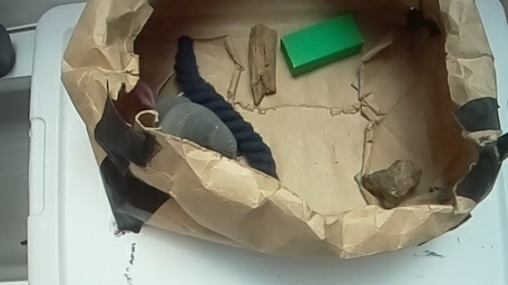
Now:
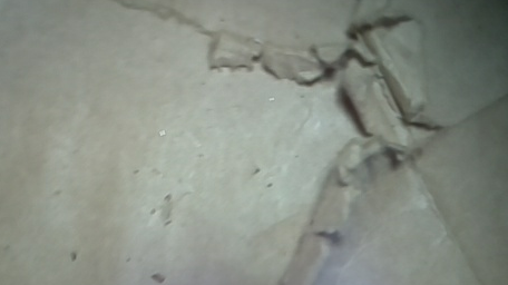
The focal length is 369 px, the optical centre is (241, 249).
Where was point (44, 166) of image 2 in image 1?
[303, 146]
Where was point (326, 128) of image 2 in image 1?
[360, 121]
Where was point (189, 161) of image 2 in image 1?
[334, 136]
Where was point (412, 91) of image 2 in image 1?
[376, 107]
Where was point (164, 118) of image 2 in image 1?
[325, 129]
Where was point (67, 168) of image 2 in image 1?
[308, 145]
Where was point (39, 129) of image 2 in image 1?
[299, 139]
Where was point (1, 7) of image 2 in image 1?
[278, 113]
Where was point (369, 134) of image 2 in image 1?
[369, 119]
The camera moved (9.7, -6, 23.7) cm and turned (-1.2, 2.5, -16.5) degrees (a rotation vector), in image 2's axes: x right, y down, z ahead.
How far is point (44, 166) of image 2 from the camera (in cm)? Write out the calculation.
Match in image 1: (303, 146)
Lens distortion: too large to triangulate
Depth by eye ~ 6.6 cm
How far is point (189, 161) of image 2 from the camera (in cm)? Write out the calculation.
Match in image 1: (334, 136)
Lens distortion: small
With the camera's turn undone = (334, 136) rotated by (1.2, -2.5, 16.5) degrees = (347, 158)
Shift in x = 347 - 189 = 158 px
Pixels from centre = 347 - 241 = 106 px
Depth = (focal length * move right - pixels from centre * move ahead) / shift = (369 * 9.7 - 106 * 23.7) / 158 = (3579.3 - 2512.2) / 158 = 1067.1 / 158 = 6.8 cm
